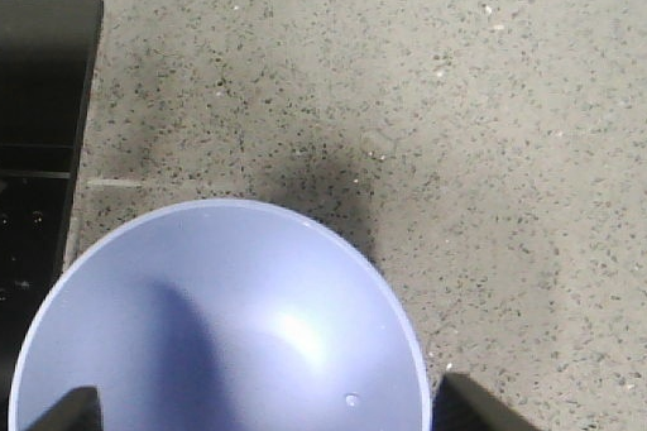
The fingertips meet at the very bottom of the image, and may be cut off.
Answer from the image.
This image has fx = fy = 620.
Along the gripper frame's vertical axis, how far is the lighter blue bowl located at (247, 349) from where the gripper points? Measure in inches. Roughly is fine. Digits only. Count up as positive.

-3

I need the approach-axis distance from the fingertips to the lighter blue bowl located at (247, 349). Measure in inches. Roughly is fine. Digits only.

6

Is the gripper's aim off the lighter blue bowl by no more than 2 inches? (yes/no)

No.

